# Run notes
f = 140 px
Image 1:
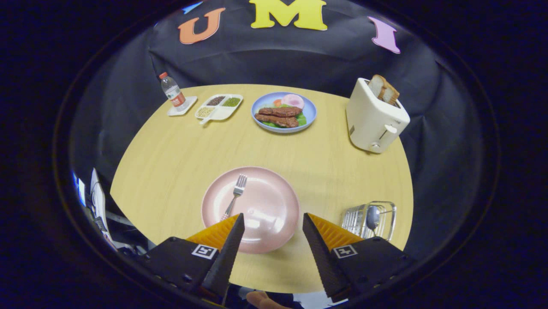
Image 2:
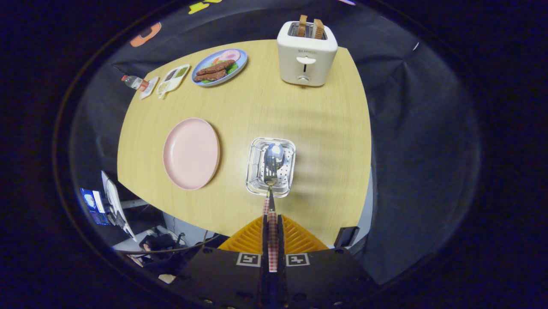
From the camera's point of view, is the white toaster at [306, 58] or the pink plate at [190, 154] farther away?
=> the pink plate
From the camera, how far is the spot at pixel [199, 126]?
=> 33.5 centimeters
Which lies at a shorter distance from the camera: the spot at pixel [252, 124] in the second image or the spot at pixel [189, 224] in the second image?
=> the spot at pixel [252, 124] in the second image
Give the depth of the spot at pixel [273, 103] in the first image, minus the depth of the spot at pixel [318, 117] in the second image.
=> 11.7 centimeters
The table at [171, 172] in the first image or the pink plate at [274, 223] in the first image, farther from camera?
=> the table
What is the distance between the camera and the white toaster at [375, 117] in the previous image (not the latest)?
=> 24.7 centimeters
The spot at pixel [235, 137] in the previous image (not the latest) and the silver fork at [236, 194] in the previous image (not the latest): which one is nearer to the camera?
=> the silver fork at [236, 194] in the previous image (not the latest)
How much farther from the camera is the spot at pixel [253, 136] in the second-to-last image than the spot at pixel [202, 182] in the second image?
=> 6.8 centimeters
